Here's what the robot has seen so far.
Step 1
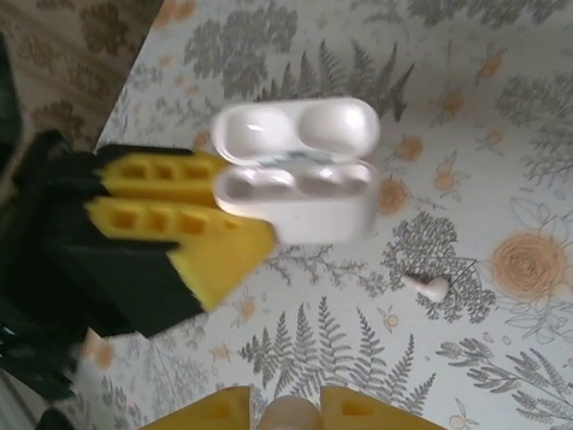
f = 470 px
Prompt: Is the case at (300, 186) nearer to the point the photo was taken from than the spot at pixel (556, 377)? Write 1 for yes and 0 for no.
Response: 1

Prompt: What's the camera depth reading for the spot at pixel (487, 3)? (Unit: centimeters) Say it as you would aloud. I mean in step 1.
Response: thirty-five centimetres

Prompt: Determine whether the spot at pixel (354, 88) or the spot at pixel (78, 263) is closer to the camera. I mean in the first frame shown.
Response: the spot at pixel (78, 263)

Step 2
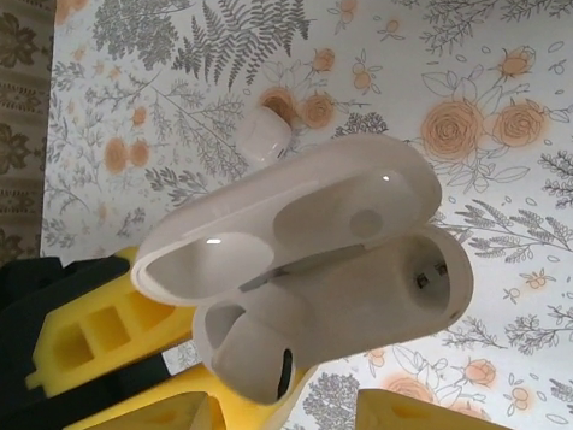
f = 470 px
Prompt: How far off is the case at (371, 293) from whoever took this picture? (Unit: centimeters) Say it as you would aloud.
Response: nine centimetres

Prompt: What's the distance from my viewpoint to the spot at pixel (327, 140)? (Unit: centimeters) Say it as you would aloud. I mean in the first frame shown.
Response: seventeen centimetres

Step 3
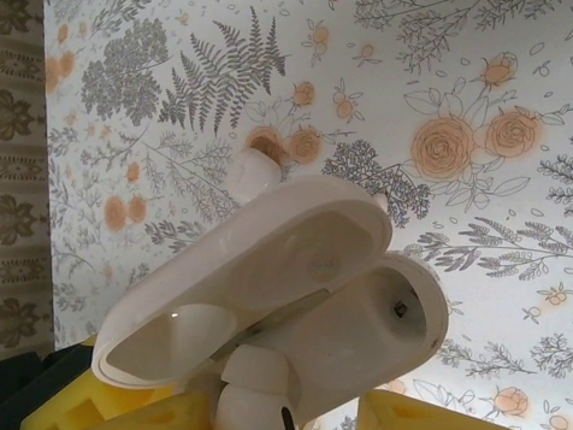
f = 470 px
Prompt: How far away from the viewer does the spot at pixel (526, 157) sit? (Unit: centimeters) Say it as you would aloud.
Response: twenty-eight centimetres

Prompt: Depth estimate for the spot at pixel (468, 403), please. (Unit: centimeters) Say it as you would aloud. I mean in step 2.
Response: thirty-one centimetres

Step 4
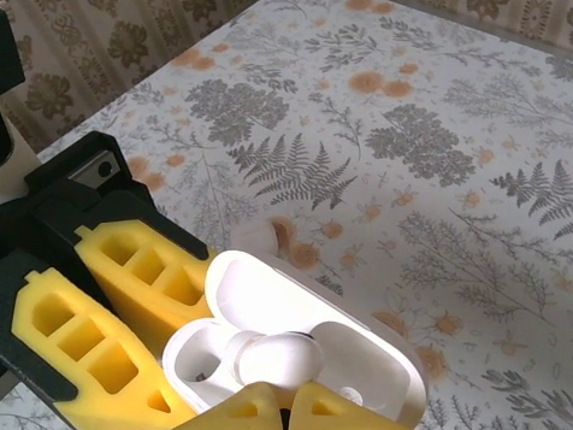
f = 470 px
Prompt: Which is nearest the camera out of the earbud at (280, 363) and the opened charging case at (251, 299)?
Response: the earbud

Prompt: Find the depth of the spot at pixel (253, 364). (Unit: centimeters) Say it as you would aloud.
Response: nine centimetres

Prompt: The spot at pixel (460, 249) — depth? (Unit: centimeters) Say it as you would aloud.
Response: forty-two centimetres

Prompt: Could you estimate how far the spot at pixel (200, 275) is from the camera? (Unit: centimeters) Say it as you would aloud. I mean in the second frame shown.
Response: nine centimetres

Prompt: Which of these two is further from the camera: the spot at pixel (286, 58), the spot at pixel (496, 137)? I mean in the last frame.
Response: the spot at pixel (286, 58)

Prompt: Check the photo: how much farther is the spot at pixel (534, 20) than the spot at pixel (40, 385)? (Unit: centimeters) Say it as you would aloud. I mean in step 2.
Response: eighteen centimetres

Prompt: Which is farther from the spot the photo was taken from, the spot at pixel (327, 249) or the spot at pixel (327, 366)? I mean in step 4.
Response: the spot at pixel (327, 249)

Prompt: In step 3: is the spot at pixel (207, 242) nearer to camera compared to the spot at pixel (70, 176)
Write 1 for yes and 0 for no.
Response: 1

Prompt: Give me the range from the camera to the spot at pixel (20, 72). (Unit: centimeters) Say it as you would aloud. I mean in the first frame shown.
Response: fifty-seven centimetres

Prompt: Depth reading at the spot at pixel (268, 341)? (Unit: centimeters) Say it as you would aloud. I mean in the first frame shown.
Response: thirty-seven centimetres

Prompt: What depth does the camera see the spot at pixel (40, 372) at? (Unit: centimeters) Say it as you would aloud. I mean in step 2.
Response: eleven centimetres

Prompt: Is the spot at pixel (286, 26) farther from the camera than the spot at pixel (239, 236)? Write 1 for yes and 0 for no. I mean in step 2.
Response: 1

